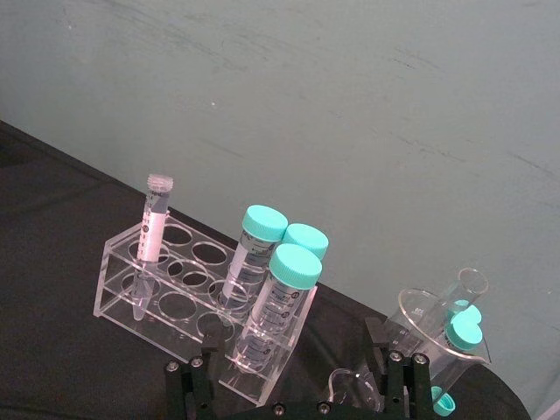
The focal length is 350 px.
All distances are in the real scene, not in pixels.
Report the point-to-point distance between the spot at pixel (473, 398) and the spot at pixel (149, 108).
~81.3 centimetres
For this photo, is the spot at pixel (149, 108) or the spot at pixel (141, 245) closer to the camera?
the spot at pixel (141, 245)
So how far away from us is the spot at pixel (424, 150) in this picture?
The depth is 66.8 centimetres.
In the actual world, the spot at pixel (308, 151) is how far from the spot at pixel (334, 59)?
Around 19.0 centimetres.
What is the direct line distance between the spot at pixel (141, 245) and the spot at pixel (20, 127)?
Looks like 94.2 centimetres.
